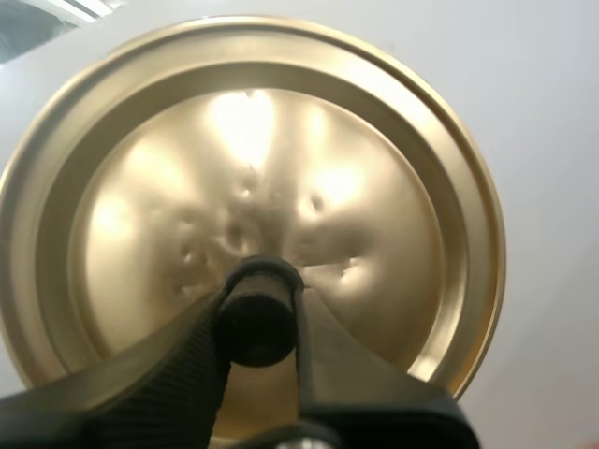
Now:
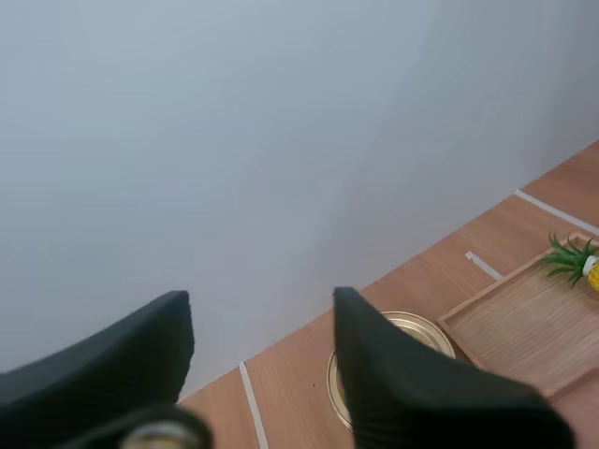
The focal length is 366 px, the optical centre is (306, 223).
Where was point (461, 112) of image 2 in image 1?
out of view
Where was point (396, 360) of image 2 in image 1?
on the gripper
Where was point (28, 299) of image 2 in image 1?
out of view
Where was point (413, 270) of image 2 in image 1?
out of view
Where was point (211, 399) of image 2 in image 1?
out of view
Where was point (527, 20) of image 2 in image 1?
out of view
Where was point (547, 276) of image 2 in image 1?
out of view
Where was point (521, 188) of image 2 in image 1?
out of view
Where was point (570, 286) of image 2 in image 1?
out of view
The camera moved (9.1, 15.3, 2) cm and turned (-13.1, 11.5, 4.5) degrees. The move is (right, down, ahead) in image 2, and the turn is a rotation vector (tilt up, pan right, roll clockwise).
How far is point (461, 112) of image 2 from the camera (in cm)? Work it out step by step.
Same point in image 1: out of view, so can't triangulate
Estimated depth ≈ 55.9 cm
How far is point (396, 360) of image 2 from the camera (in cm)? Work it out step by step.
Same point in image 1: it moves with the camera, so can't triangulate
Estimated depth ≈ 6.7 cm
